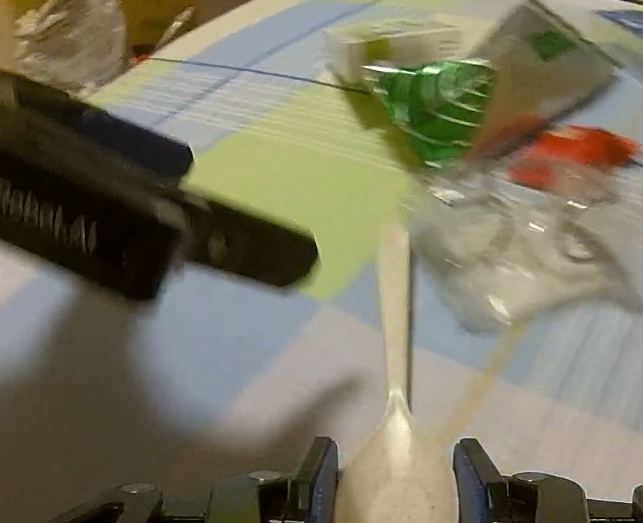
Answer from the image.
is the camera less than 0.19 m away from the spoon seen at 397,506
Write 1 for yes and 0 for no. 1
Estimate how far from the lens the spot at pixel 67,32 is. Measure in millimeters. 1057 mm
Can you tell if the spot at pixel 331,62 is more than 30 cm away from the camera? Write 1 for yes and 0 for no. 1
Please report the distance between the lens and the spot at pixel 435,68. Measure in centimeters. 28.6 cm
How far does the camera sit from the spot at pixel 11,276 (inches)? 10.9 in
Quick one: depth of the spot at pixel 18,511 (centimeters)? 17.2 cm
